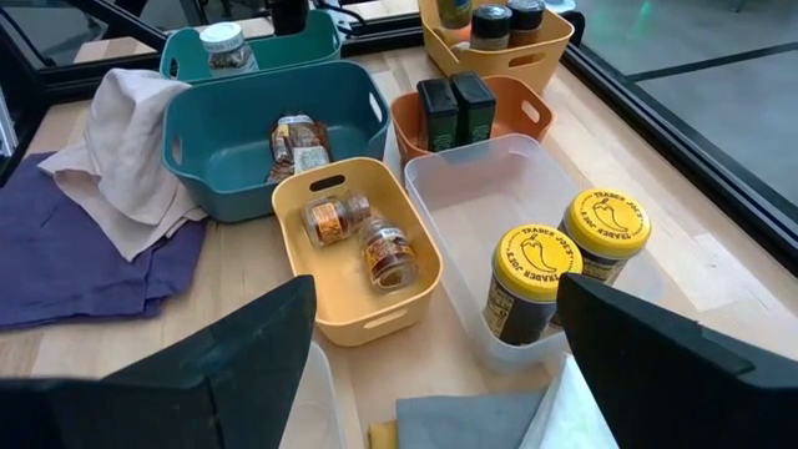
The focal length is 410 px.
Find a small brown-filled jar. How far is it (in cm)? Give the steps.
Pixel: (333, 213)
Opposite edges: (306, 227), (369, 206)
Apparent size = √((369 - 306)² + (227 - 206)²) = 66 px
Physical size ≈ 5.8 cm
Depth = focal length × physical size / apparent size = 410 × 5.8 / 66 = 36.0 cm
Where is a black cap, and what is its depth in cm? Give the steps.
Pixel: (496, 26)
Opposite edges: (471, 21), (509, 21)
Apparent size = 509 - 471 = 38 px
Physical size ≈ 4.1 cm
Depth = focal length × physical size / apparent size = 410 × 4.1 / 38 = 44.2 cm
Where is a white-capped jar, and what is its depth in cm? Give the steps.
Pixel: (231, 57)
Opposite edges: (209, 55), (246, 44)
Apparent size = √((246 - 209)² + (55 - 44)²) = 39 px
Physical size ≈ 4.2 cm
Depth = focal length × physical size / apparent size = 410 × 4.2 / 39 = 44.2 cm
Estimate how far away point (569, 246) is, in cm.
23.5
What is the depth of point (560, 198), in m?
0.367
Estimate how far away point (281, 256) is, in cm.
37.5
